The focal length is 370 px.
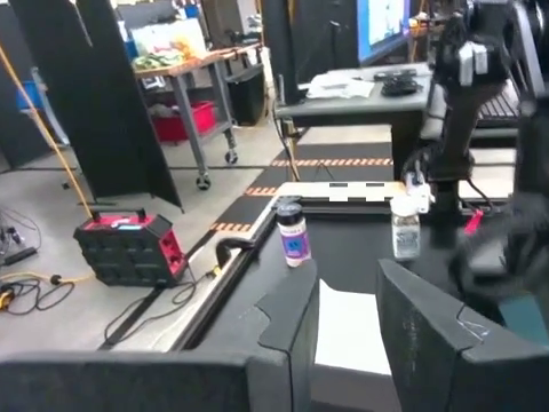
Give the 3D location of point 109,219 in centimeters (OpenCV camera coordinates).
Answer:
(-90.7, 7.3, 215.1)

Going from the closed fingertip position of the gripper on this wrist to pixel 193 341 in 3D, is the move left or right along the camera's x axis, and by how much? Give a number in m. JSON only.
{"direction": "left", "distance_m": 0.141}

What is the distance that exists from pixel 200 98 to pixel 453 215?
312.0cm

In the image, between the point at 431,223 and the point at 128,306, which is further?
the point at 128,306

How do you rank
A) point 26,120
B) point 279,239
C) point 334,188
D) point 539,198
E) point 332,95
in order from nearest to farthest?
point 539,198
point 279,239
point 334,188
point 332,95
point 26,120

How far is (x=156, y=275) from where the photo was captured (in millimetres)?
2107

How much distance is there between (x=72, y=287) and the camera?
7.741 feet

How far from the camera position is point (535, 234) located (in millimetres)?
219

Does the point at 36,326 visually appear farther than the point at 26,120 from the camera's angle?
No

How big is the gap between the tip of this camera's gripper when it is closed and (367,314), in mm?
379

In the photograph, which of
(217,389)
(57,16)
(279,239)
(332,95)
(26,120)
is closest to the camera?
(217,389)

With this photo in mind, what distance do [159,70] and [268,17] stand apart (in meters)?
1.962

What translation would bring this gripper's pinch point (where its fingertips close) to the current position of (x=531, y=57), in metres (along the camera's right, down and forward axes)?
(0.117, -0.100, 0.078)

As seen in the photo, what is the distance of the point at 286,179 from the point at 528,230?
114.31 inches

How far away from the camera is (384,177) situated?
2.735 meters

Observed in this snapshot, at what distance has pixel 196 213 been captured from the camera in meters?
2.886

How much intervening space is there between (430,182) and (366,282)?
0.777 feet

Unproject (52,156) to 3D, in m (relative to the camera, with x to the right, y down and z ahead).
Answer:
(-2.711, -0.610, 4.835)

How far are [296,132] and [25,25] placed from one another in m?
2.729

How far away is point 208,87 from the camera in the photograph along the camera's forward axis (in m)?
3.536

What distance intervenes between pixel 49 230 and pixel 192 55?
5.962 ft

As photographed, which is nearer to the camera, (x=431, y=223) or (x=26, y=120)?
(x=431, y=223)

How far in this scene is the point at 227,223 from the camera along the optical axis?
265.9 cm

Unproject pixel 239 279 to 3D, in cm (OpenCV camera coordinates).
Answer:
(-6.2, 13.5, 68.5)

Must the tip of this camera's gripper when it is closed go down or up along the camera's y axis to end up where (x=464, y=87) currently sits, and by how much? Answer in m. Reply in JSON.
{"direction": "up", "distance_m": 0.164}

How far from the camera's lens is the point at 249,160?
12.004ft

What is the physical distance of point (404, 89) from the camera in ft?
3.402
